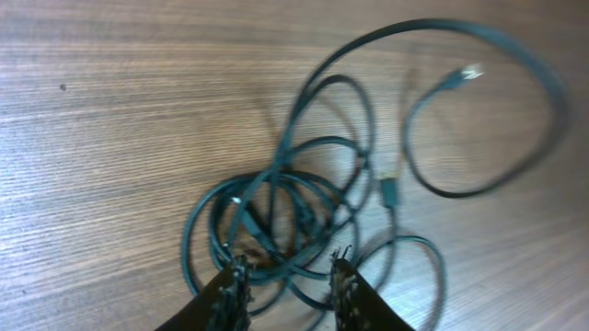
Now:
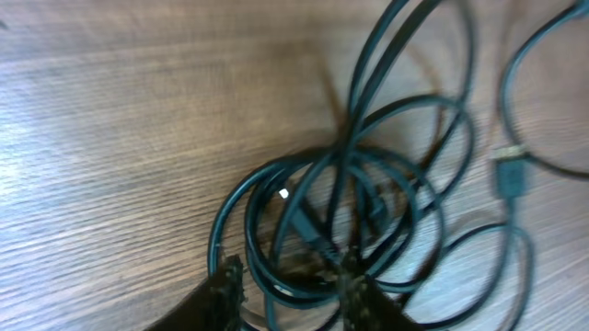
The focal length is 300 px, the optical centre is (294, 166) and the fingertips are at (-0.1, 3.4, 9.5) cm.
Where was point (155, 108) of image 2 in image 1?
[153, 141]
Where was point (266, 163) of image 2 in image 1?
[226, 180]
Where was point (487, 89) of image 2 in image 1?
[394, 136]
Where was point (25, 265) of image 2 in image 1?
[54, 242]
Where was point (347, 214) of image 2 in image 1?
[285, 222]
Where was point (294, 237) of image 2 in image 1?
[247, 237]
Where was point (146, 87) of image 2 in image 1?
[148, 128]
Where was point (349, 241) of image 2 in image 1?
[288, 243]
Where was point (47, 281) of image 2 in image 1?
[67, 255]
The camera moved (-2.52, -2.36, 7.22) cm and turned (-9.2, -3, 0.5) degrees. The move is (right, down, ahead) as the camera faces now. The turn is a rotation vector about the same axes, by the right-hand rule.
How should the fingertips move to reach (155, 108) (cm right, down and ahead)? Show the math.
In image 1: (153, 141)
Lens distortion: small
With the camera's turn undone = (153, 141) rotated by (9.2, 3, -0.5) degrees = (168, 94)
Disparity in y = 94 - 108 = -14 px
Pixels from centre = 94 - 166 = -72 px
Depth = (focal length * move down - pixels from centre * move ahead) / disparity = (300 * (-2.36) - (-72) * 7.22) / (-14) = (-708 - (-519.84)) / (-14) = -188.16 / (-14) = 13.4 cm
Right of the camera = (x - centre x) * depth / focal length = (155 - 294) * 13.4 / 300 = -6.2 cm
Down from the camera = (y - centre y) * depth / focal length = (108 - 166) * 13.4 / 300 = -2.6 cm
Offset = (right, down, depth) - fingertips = (-6.2, -2.6, 13.4) - (-0.1, 3.4, 9.5) = (-6.1, -6.0, 3.9) cm
Would the fingertips close on that exact spot? no
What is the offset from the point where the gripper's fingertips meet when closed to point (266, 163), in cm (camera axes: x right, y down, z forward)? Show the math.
In image 1: (226, 180)
Lens distortion: small
With the camera's turn undone = (226, 180) rotated by (9.2, 3, -0.5) degrees = (242, 132)
Disparity in y = 132 - 163 = -31 px
Pixels from centre = 132 - 166 = -34 px
Depth = (focal length * move down - pixels from centre * move ahead) / disparity = (300 * (-2.36) - (-34) * 7.22) / (-31) = (-708 - (-245.48)) / (-31) = -462.52 / (-31) = 14.9 cm
Right of the camera = (x - centre x) * depth / focal length = (266 - 294) * 14.9 / 300 = -1.4 cm
Down from the camera = (y - centre y) * depth / focal length = (163 - 166) * 14.9 / 300 = -0.1 cm
Offset = (right, down, depth) - fingertips = (-1.4, -0.1, 14.9) - (-0.1, 3.4, 9.5) = (-1.3, -3.5, 5.4) cm
Would the fingertips close on that exact spot? no
